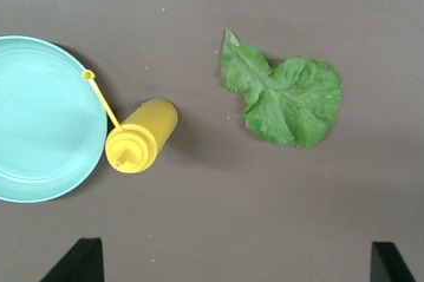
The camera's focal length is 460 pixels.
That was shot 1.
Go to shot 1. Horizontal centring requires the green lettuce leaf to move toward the left.
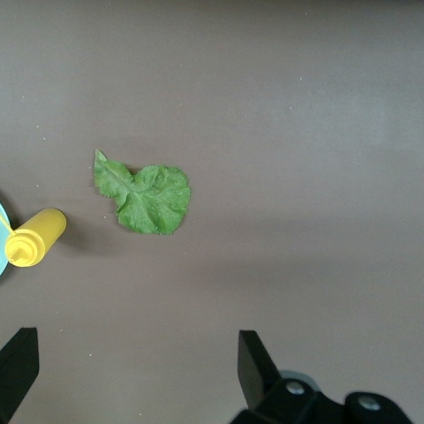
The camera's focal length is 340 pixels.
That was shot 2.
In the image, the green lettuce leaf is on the left.
